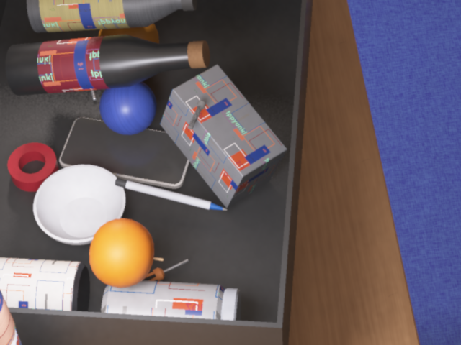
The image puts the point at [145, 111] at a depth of 5 feet.
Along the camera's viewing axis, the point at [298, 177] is 5 feet out.
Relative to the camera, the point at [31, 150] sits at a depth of 5 feet.
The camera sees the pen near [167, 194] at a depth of 5 feet.
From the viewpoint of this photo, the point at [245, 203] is 5 feet away.
